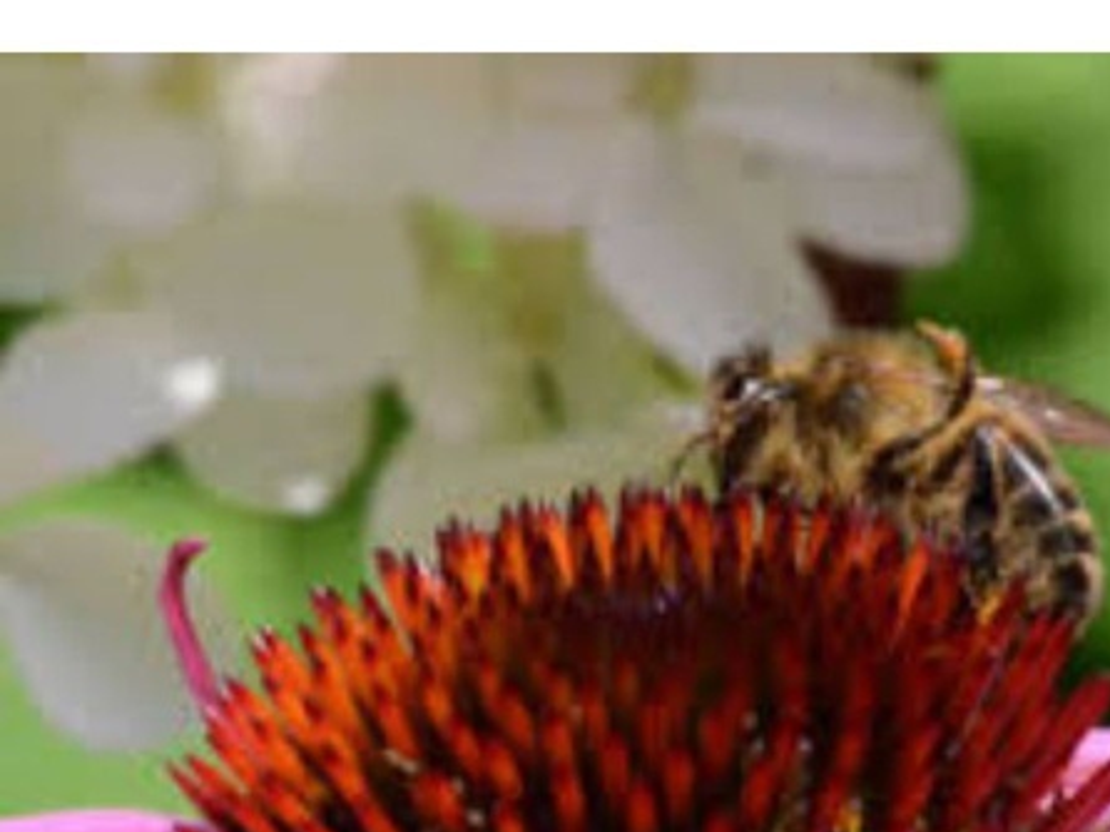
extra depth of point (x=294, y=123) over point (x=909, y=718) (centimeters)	5
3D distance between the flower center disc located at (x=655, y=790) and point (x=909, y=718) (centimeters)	1
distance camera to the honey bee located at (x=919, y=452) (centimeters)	20
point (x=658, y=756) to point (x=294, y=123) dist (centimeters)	6
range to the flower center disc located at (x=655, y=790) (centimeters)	18
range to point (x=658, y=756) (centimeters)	18
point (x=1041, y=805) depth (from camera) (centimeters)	19
